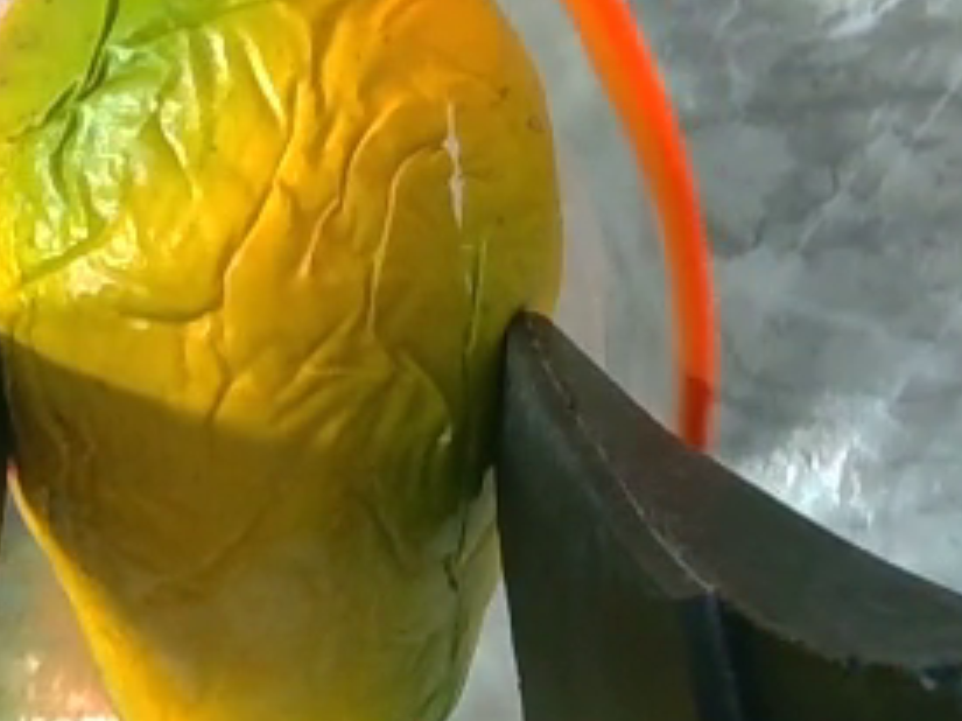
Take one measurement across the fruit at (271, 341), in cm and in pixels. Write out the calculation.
True size ≈ 4.8 cm
Edge pixels: (1, 341), (501, 341)
Size in the image = 501 - 1 = 500 px
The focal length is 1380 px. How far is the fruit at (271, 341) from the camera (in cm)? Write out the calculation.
Depth = focal length · true size / size in the image = 1380 · 4.8 / 500 = 13.2 cm
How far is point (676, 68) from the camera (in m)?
0.22
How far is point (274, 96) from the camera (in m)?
0.12
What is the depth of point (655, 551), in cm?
8.4
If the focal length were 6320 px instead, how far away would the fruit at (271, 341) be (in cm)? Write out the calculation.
Depth = focal length · true size / size in the image = 6320 · 4.8 / 500 = 60.7 cm
